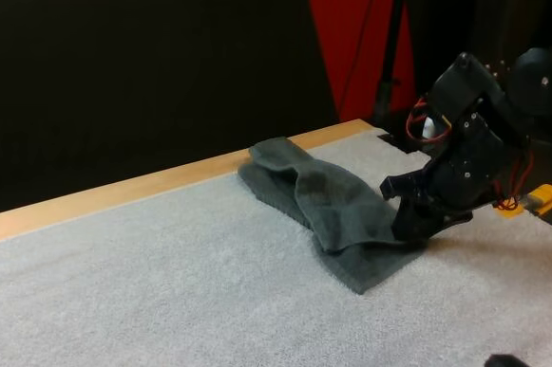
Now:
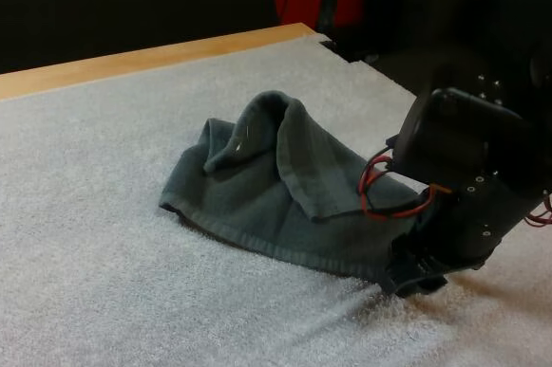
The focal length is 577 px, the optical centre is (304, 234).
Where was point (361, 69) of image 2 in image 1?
[419, 159]
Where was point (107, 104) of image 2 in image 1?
[185, 211]
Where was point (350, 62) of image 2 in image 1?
[407, 153]
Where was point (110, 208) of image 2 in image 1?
[190, 310]
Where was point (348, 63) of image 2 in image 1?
[405, 154]
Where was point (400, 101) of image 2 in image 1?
hidden
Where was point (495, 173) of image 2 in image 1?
moved
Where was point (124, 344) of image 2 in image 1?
out of view
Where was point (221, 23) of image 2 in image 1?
[284, 121]
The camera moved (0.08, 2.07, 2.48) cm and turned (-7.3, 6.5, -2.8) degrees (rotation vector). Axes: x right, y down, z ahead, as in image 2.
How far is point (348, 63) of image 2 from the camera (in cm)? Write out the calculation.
Match in image 1: (405, 154)
Lens distortion: small
Corrected for the turn = (405, 154) rotated by (7.3, -6.5, 2.8) degrees = (346, 82)
Shift in y = 82 - 63 = 19 px
Pixels from centre = 82 - 234 = -152 px
Depth = (focal length * move down - pixels from centre * move ahead) / shift = (577 * 2.07 - (-152) * 2.48) / 19 = (1194.39 - (-376.96)) / 19 = 1571.35 / 19 = 82.7 cm
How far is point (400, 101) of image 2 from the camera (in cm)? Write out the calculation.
Match in image 1: hidden, so can't triangulate
Depth ~ 78.0 cm
